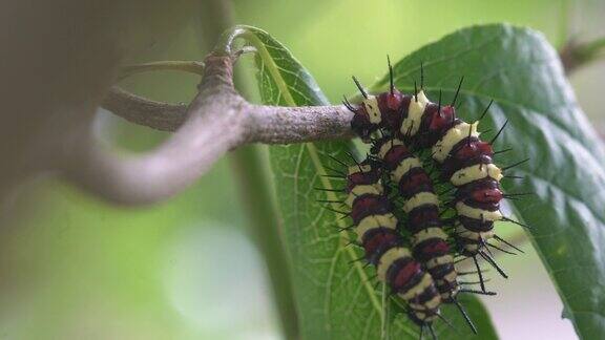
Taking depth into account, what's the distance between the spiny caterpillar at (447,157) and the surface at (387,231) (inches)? 0.5 inches.
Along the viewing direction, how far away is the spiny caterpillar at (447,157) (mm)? 127 millimetres.
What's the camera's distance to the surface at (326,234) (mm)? 128 millimetres.
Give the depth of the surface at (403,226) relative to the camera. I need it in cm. 12.8 centimetres.
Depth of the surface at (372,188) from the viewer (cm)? 12.3 centimetres.
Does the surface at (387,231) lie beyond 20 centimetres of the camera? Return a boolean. False
